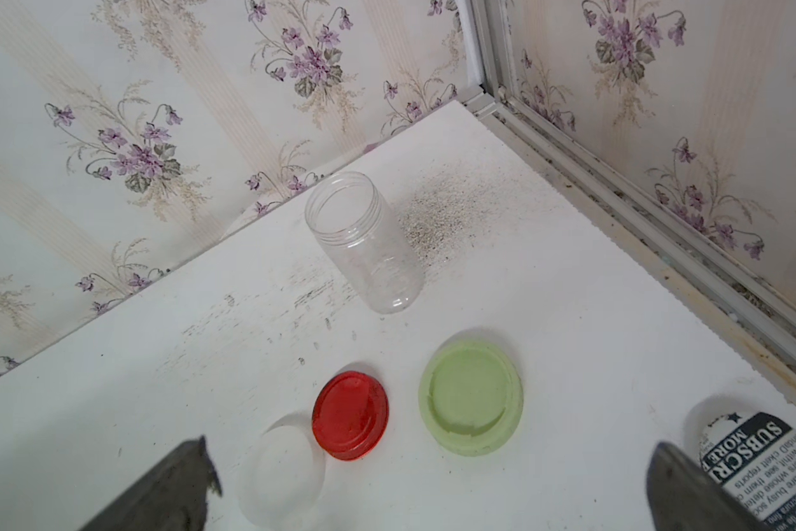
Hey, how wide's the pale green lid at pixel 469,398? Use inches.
3.2 inches or so.
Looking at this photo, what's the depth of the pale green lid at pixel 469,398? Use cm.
33.2 centimeters from the camera.
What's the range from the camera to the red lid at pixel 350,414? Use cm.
Somewhere near 34.5 centimeters.
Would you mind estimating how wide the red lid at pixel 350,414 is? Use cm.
roughly 6.5 centimeters
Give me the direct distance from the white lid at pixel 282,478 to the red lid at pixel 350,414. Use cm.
They're about 6.9 centimeters apart.
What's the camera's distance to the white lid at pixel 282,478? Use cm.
33.7 centimeters or so.
